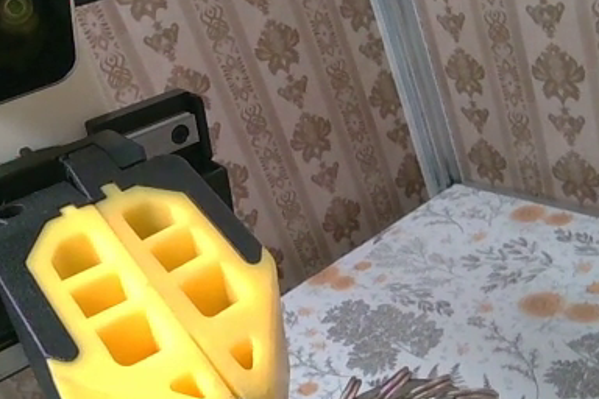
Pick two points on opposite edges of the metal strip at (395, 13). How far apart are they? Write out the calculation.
True size: about 5.2 cm
Edges: (378, 19), (416, 8)
Size in the image = sqrt((416 - 378)^2 + (19 - 8)^2) = 40 px
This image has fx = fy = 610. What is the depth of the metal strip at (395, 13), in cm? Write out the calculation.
Distance = focal length * true size / size in the image = 610 * 5.2 / 40 = 79.3 cm
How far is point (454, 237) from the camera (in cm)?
78.1
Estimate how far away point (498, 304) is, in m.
0.640
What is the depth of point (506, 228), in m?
0.752
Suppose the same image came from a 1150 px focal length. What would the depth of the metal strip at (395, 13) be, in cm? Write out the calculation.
Distance = focal length * true size / size in the image = 1150 * 5.2 / 40 = 149.5 cm
